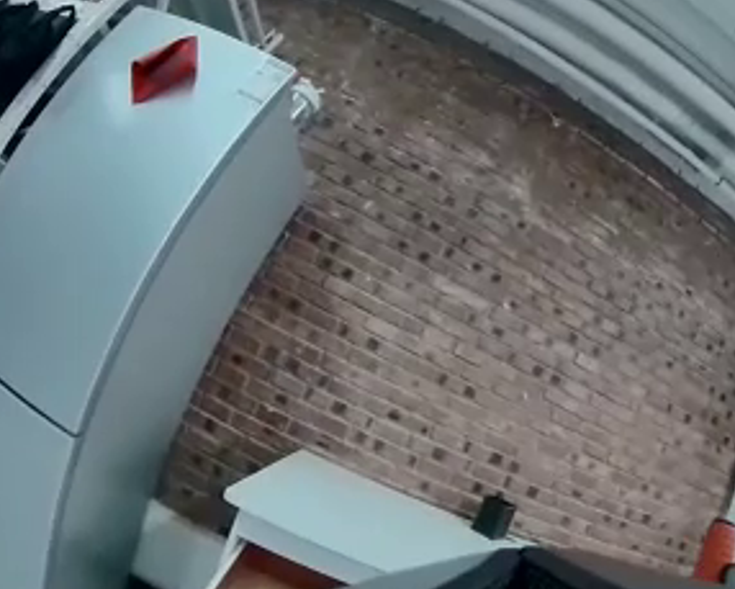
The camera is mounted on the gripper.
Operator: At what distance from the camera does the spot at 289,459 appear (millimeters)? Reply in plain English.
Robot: From the viewpoint of this photo, the spot at 289,459 is 1070 millimeters away.
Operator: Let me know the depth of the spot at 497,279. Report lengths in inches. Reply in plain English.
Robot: The depth of the spot at 497,279 is 53.4 inches.
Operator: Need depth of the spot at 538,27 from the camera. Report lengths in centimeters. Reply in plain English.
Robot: The estimated depth of the spot at 538,27 from the camera is 133.7 centimeters.
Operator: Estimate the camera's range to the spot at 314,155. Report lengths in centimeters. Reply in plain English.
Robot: From where the picture was taken, the spot at 314,155 is about 149.9 centimeters away.
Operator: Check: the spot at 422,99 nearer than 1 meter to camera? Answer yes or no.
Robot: no
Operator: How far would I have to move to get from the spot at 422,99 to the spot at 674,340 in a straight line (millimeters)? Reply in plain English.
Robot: The direct distance between the spot at 422,99 and the spot at 674,340 works out to 1464 millimeters.
